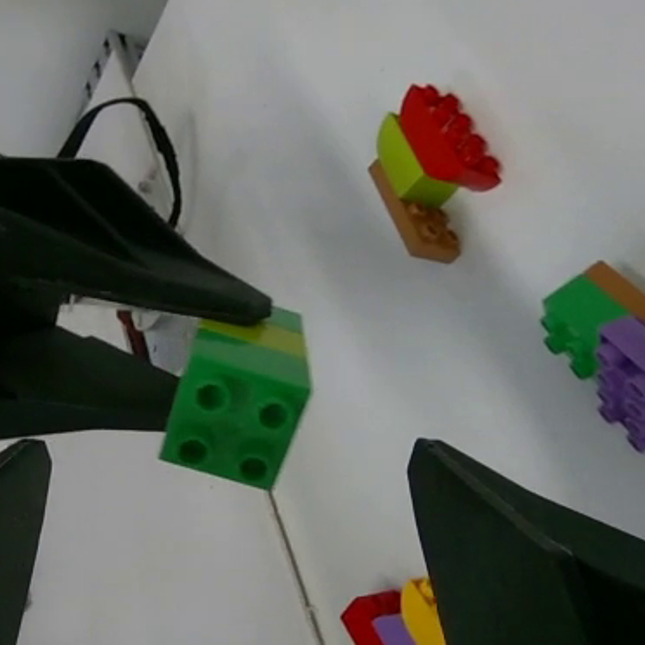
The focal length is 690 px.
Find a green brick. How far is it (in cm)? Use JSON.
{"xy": [578, 311], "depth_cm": 26.6}
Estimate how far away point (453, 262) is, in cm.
36.4
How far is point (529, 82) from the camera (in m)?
0.333
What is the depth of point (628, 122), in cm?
29.2
